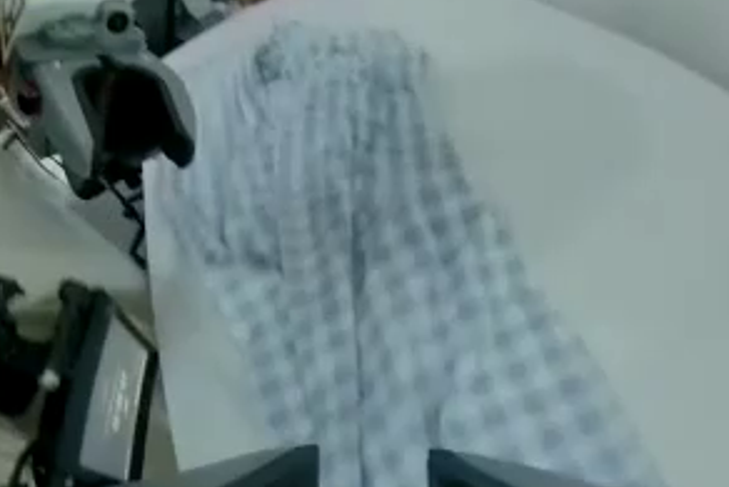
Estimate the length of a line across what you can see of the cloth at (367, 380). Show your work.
True size ~ 19.1 cm
Endpoints: (272, 428), (538, 295)
Apparent size = sqrt((538 - 272)**2 + (428 - 295)**2) = 297 px
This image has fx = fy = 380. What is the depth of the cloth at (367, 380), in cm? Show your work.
Depth = focal length * true size / apparent size = 380 * 19.1 / 297 = 24.4 cm
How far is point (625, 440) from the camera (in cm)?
17.5
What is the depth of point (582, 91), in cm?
33.7
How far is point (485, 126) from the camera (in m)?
0.335
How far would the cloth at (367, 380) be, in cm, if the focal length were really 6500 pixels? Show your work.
Depth = focal length * true size / apparent size = 6500 * 19.1 / 297 = 418.0 cm
